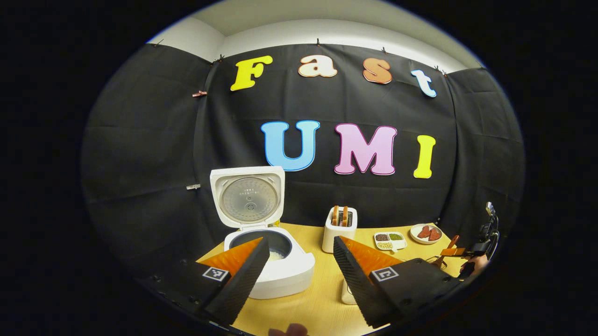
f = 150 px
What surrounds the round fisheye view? A black border
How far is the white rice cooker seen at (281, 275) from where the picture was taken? around 0.255 m
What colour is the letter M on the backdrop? Pink or light purple
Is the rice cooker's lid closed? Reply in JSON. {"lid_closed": false, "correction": "the lid is open"}
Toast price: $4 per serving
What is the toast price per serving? $4
